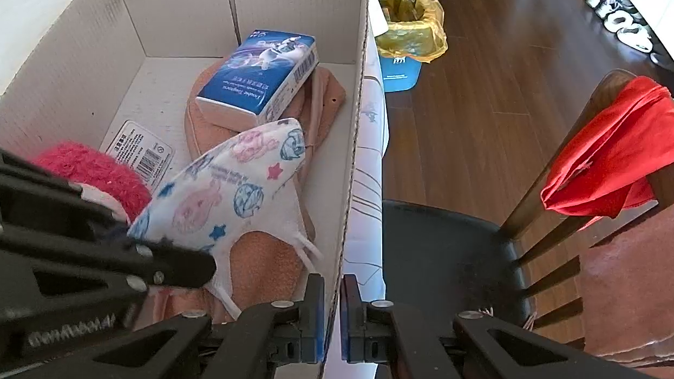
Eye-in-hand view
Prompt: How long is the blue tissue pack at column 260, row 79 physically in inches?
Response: 3.2

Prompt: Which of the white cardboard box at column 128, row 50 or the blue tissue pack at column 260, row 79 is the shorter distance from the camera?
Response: blue tissue pack

